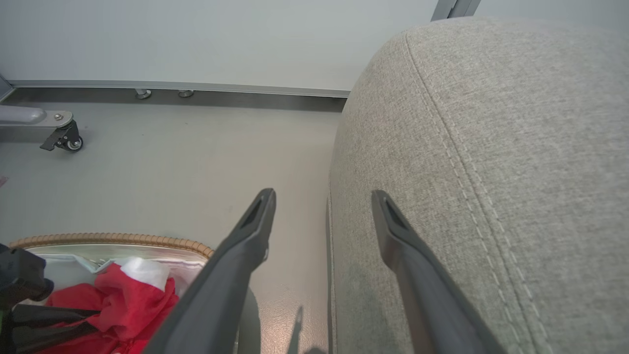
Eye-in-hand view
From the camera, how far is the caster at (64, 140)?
18.5 inches
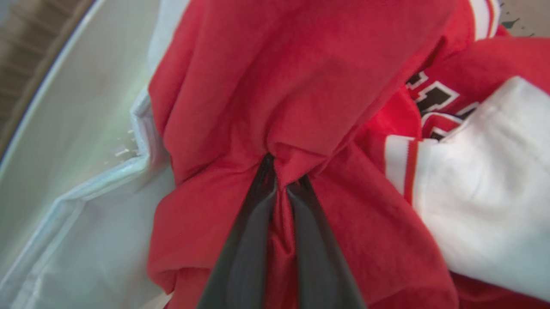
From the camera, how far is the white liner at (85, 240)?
3.4 inches
